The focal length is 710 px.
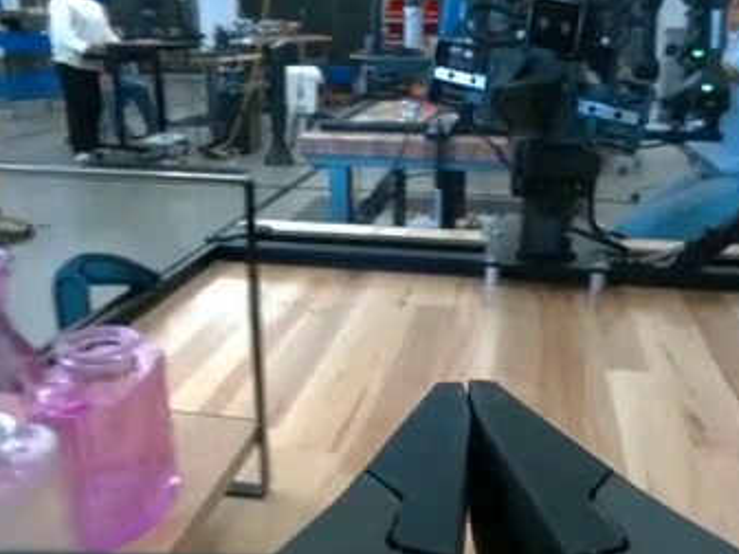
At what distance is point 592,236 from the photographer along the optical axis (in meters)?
0.749

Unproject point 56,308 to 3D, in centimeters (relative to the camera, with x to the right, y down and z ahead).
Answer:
(-29.6, 3.1, 68.9)

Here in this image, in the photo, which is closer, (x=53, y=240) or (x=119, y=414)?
(x=119, y=414)

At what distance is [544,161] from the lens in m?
0.695

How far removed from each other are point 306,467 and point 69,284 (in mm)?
365

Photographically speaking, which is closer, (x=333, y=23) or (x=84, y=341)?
(x=84, y=341)

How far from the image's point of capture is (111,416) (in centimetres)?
28.6

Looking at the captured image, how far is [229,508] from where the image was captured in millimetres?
393

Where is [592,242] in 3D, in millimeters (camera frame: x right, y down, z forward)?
(244, -37, 766)

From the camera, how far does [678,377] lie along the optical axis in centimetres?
53.0

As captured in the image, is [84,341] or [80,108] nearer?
[84,341]

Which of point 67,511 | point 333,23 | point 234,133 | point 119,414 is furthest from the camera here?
point 234,133

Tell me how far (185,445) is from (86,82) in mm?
4778

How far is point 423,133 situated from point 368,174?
92.8cm

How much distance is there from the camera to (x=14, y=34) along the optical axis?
15.426 ft

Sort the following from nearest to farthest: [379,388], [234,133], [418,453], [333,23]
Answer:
[418,453] < [379,388] < [333,23] < [234,133]

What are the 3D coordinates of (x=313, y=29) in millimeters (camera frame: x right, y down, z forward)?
(-347, -1567, 4572)

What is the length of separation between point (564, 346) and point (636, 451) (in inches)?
6.26

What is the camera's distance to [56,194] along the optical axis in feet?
15.215

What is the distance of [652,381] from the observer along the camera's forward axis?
0.523 metres

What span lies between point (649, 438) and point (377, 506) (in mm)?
433

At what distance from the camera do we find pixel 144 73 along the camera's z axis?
4.842 m

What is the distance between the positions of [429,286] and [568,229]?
0.515 feet
